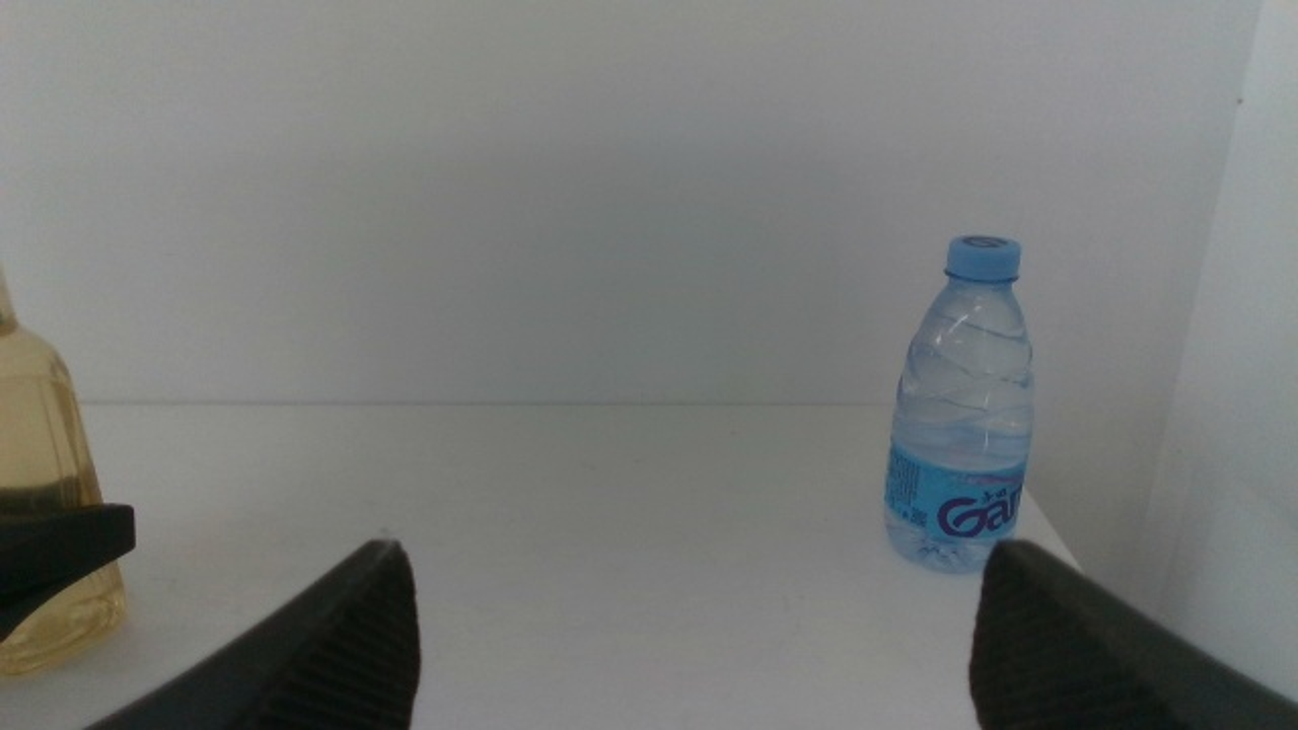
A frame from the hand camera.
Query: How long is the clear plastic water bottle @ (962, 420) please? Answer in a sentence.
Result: The longest measurement of the clear plastic water bottle @ (962, 420) is around 0.166 m.
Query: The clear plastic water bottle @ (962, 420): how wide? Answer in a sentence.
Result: The real-world width of the clear plastic water bottle @ (962, 420) is close to 0.063 m.
